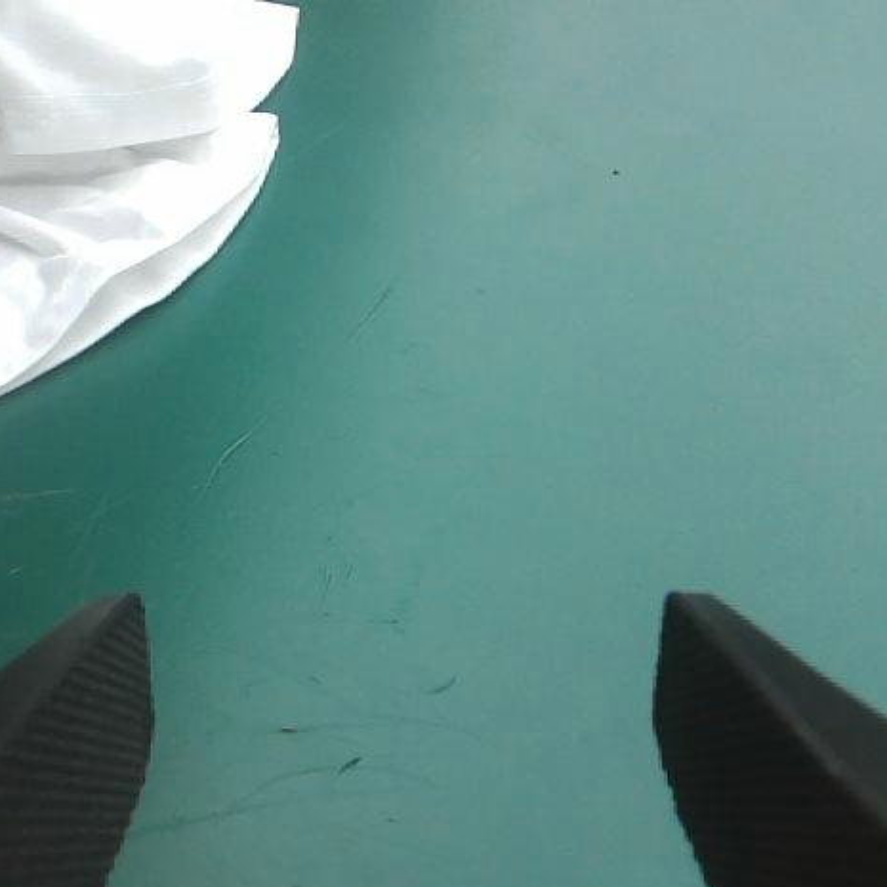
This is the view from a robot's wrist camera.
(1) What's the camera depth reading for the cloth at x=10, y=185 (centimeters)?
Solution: About 35.3 centimetres
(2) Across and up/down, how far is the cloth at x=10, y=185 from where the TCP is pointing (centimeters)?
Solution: 14.2 centimetres left; 2.8 centimetres up
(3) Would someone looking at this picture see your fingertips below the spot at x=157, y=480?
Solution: Yes
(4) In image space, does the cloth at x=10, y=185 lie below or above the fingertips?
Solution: Above
